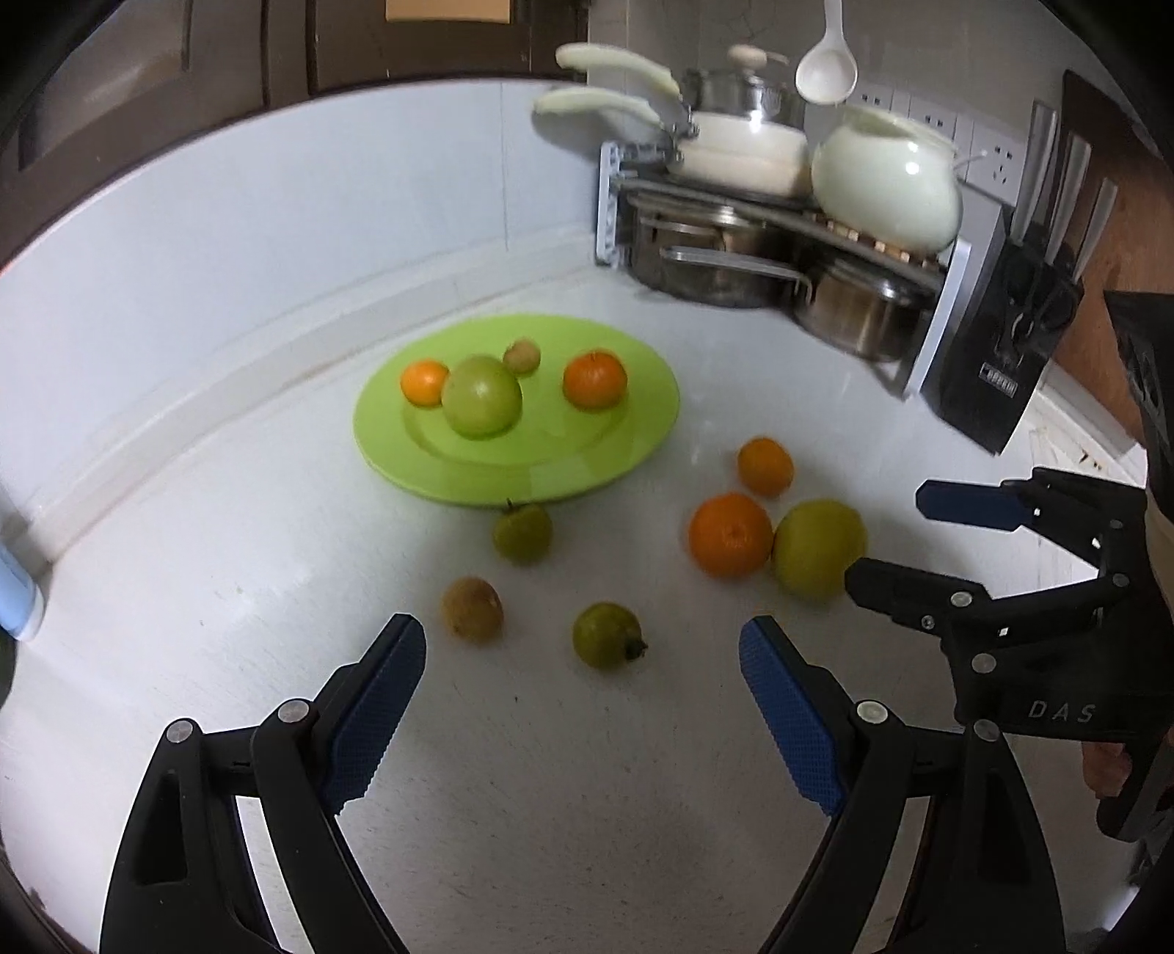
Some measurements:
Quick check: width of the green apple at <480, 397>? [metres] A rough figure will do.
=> 0.05 m.
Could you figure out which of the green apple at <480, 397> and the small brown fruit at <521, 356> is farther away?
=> The small brown fruit.
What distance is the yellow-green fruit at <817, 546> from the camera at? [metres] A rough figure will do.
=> 0.18 m.
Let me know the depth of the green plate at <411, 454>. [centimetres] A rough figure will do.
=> 26 cm.
